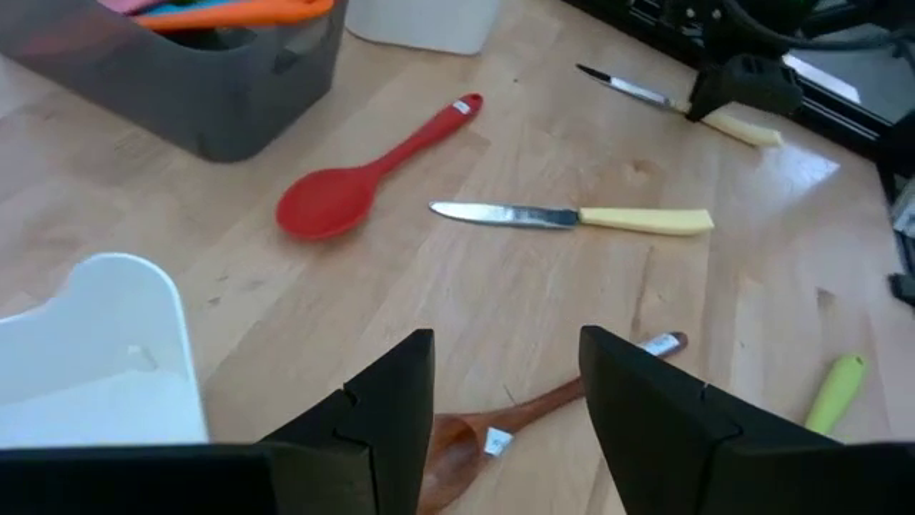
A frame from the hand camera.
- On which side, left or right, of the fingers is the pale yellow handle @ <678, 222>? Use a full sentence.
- The pale yellow handle @ <678, 222> lies to the gripper's right.
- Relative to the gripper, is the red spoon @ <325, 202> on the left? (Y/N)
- Y
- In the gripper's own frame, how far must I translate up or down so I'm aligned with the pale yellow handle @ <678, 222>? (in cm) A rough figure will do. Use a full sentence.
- The gripper's vertical error to the pale yellow handle @ <678, 222>, expressed in its own frame, is 3 centimetres down.
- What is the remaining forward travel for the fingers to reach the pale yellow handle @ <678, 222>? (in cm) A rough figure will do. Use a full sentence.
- Ignoring sideways offset, the pale yellow handle @ <678, 222> is ahead of the fingertips along the approach axis by 24 centimetres.
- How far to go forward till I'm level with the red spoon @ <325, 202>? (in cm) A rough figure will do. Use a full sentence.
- Along where the gripper points, the separation between its tips and the red spoon @ <325, 202> is 16 centimetres.
